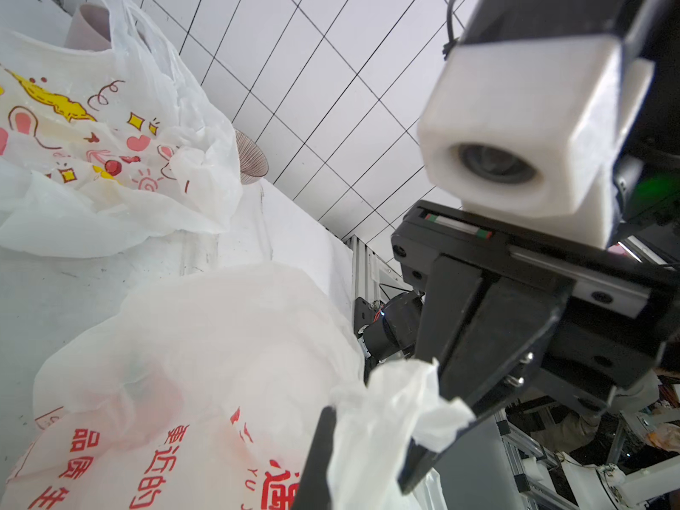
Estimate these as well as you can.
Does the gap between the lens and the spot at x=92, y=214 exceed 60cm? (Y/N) N
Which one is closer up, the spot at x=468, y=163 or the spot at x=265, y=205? the spot at x=468, y=163
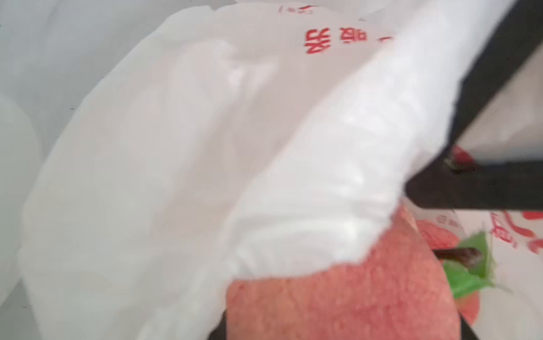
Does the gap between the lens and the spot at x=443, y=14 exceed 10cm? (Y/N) N
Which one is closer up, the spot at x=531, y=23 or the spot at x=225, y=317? the spot at x=531, y=23
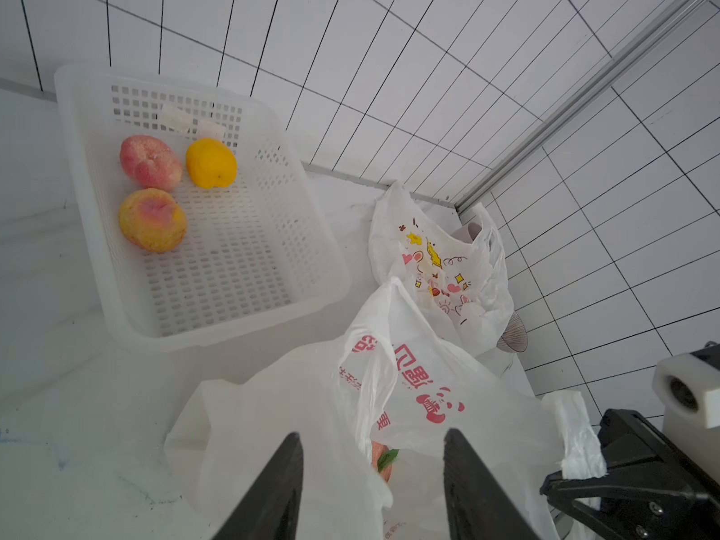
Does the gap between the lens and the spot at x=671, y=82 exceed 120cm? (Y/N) N
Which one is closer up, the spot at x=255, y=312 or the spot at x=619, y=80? the spot at x=255, y=312
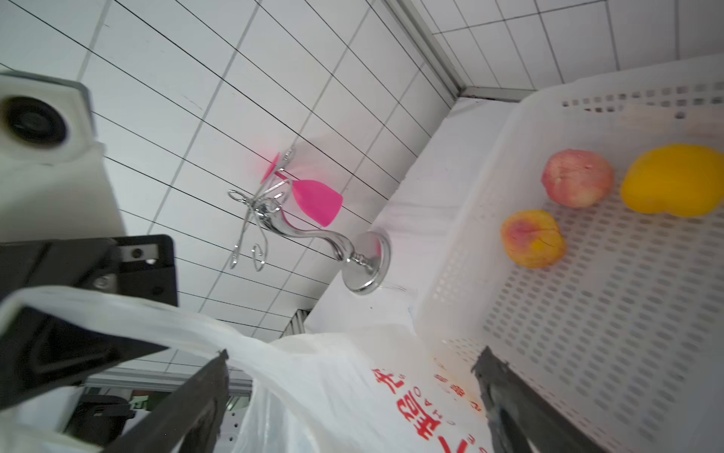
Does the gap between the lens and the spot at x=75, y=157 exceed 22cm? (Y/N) N
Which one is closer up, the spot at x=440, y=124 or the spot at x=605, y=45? the spot at x=605, y=45
